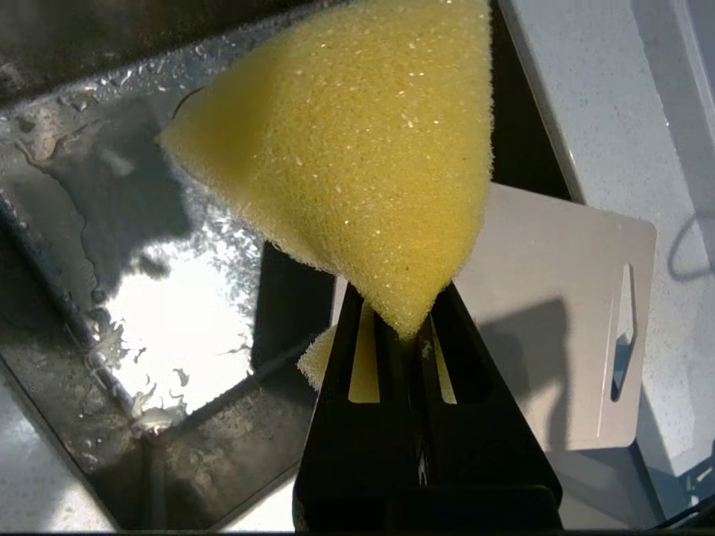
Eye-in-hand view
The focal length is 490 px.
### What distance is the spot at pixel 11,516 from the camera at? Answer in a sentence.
In this image, the depth of the spot at pixel 11,516 is roughly 29.6 centimeters.

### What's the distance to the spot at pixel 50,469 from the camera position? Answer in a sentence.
In camera coordinates, the spot at pixel 50,469 has a depth of 30.4 centimeters.

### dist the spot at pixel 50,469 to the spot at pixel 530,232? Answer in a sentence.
The straight-line distance between the spot at pixel 50,469 and the spot at pixel 530,232 is 45.9 centimeters.

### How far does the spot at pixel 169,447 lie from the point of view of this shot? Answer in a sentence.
The depth at the spot at pixel 169,447 is 52.8 centimeters.

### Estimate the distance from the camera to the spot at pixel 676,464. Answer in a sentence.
By my estimate, the spot at pixel 676,464 is 59.2 centimeters from the camera.

